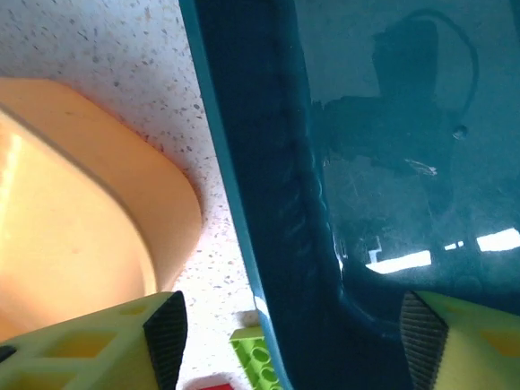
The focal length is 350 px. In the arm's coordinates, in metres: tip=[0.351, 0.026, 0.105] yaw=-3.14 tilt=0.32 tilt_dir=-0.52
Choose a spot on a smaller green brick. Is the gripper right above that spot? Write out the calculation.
Smaller green brick: pixel (247, 341)
Where the gripper would land: (341, 194)
Offset right in the image ≈ -0.056 m
Offset up in the image ≈ -0.102 m
Image right, in the arm's axes = (cos(yaw), sin(yaw)) = (cos(-3.14), sin(-3.14)) = (-1.000, -0.002)
Image up, in the arm's axes = (-sin(yaw), cos(yaw)) = (0.002, -1.000)
Move = offset right * image right + offset up * image up = -0.056 * (-1.000, -0.002) + (-0.102) * (0.002, -1.000) = (0.056, 0.102) m
Target = tip + move = (0.351, 0.026) + (0.056, 0.102) = (0.407, 0.128) m
Length of the move = sqrt(0.056^2 + 0.102^2) = 0.116 m
Lined up (within 0.02 m)? 0.116 >= 0.02, so no
